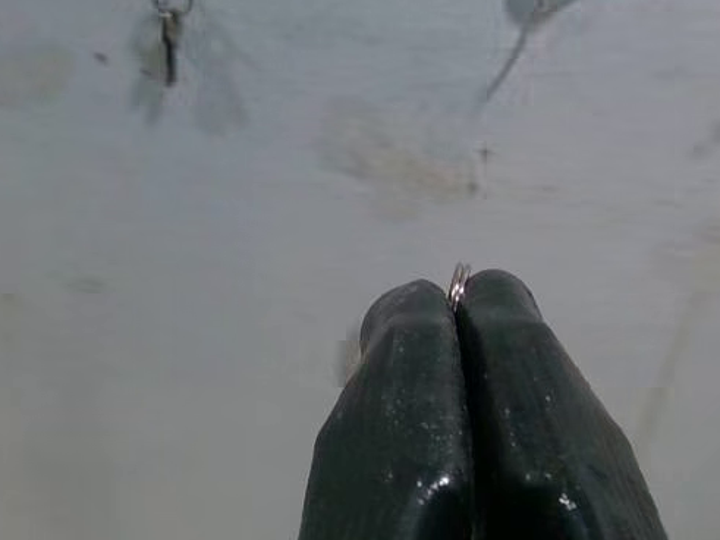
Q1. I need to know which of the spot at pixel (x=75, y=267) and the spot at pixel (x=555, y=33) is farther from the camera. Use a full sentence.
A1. When the spot at pixel (x=75, y=267) and the spot at pixel (x=555, y=33) are compared by camera distance, the farther is the spot at pixel (x=75, y=267).

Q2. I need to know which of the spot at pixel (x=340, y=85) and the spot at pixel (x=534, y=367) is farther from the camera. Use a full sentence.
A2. When the spot at pixel (x=340, y=85) and the spot at pixel (x=534, y=367) are compared by camera distance, the farther is the spot at pixel (x=340, y=85).

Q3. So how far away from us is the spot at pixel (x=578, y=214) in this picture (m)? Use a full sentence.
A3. From where the picture was taken, the spot at pixel (x=578, y=214) is about 0.411 m away.

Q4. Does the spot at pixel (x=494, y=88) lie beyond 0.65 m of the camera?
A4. no

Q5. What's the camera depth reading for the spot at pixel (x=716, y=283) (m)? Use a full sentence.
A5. The range from the camera to the spot at pixel (x=716, y=283) is 0.412 m.

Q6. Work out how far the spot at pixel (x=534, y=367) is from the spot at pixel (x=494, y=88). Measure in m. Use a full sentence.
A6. The direct distance between the spot at pixel (x=534, y=367) and the spot at pixel (x=494, y=88) works out to 0.356 m.

